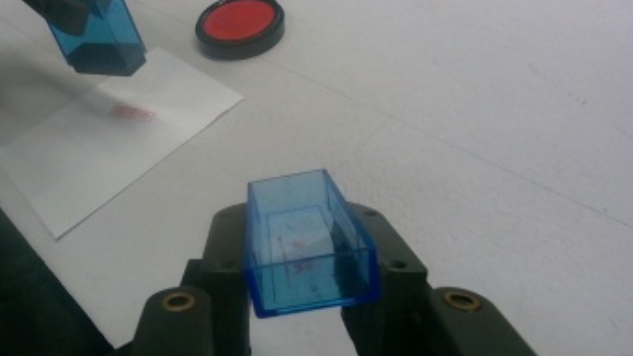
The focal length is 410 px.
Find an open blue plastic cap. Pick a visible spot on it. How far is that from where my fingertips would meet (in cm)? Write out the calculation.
Where the fingertips would meet: at (290, 237), depth ≈ 11.2 cm
Open blue plastic cap: at (309, 245), depth ≈ 8.8 cm
Ahead = object depth - fingertip depth = 8.8 - 11.2 = -2.4 cm
Right of the fingertips ≈ 0.2 cm
Down from the fingertips ≈ 0.0 cm
Distance = √(ahead² + right² + down²) = √((-2.4)² + 0.2² + 0.0²) = 2.4 cm
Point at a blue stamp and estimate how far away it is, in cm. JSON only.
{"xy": [95, 34], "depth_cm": 22.9}
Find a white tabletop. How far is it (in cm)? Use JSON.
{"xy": [468, 131], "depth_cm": 23.2}
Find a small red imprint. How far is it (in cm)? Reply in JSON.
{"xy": [134, 110], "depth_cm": 28.5}
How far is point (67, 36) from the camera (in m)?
0.24
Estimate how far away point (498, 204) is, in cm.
20.3
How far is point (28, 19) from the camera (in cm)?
38.2
